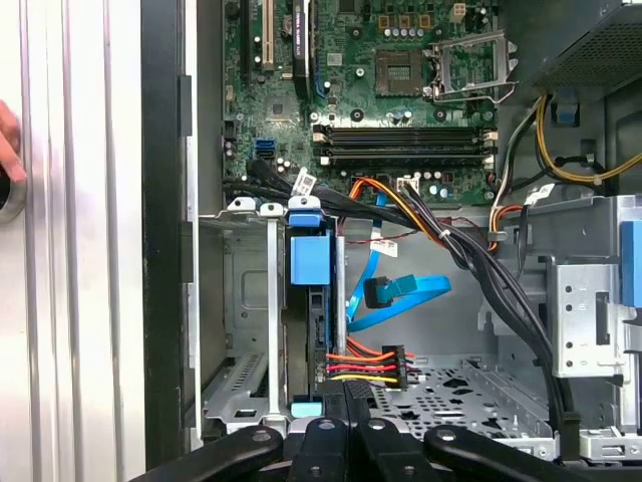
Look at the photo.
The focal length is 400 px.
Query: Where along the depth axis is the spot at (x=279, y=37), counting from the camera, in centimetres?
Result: about 35.6 centimetres
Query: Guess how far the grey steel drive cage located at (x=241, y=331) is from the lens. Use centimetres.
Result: about 37.1 centimetres
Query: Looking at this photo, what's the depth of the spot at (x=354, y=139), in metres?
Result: about 0.351 metres
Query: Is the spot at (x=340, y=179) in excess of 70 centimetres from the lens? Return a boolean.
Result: false
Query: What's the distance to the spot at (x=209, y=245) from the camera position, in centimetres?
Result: about 31.6 centimetres
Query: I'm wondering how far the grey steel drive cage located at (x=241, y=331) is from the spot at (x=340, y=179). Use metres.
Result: about 0.168 metres
